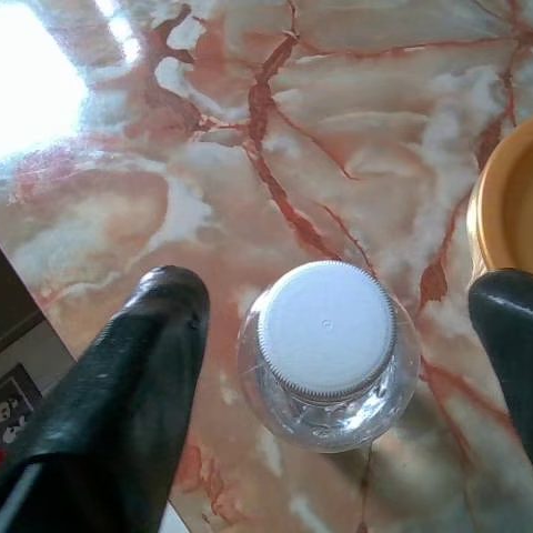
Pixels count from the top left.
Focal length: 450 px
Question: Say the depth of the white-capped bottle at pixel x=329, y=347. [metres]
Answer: 0.088 metres

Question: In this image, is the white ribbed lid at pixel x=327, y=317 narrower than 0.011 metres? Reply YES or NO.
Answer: NO

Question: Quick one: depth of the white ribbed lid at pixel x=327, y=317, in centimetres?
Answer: 9.0 centimetres

